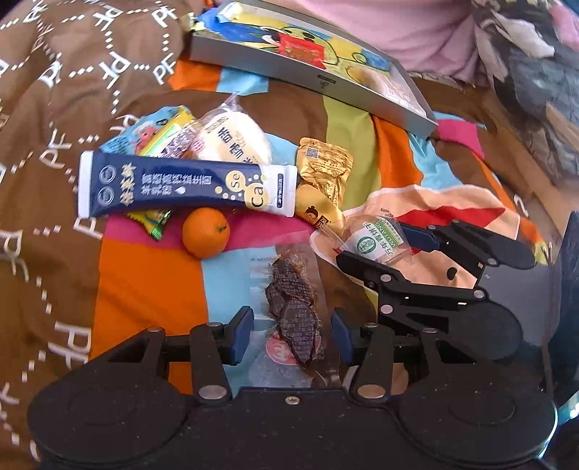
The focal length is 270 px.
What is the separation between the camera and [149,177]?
0.526 feet

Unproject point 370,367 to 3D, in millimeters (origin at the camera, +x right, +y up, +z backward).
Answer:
(22, -34, -70)

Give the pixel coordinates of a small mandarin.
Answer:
[206,232]

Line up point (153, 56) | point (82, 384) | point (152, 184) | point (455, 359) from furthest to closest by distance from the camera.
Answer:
point (153, 56), point (152, 184), point (455, 359), point (82, 384)

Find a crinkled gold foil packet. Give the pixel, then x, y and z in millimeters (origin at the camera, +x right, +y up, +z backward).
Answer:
(323,168), at (32, 83, -269)

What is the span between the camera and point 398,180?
0.317m

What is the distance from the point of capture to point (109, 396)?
1.89 inches

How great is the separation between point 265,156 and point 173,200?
9.4 centimetres

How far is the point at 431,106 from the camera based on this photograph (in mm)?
383

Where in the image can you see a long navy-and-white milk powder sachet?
(185, 188)

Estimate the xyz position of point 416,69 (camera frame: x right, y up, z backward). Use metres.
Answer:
(0.279, 0.402, -0.461)

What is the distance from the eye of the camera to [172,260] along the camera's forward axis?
172mm

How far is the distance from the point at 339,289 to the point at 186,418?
160mm

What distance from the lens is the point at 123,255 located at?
0.149m

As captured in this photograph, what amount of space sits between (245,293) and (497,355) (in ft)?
0.522

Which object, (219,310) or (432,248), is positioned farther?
(432,248)

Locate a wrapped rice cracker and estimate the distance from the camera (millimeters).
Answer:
[232, 139], 204 millimeters

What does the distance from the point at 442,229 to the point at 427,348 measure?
0.483 ft

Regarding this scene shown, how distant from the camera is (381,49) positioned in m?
0.429

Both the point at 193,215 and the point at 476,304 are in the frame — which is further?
the point at 193,215

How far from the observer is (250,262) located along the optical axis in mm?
198
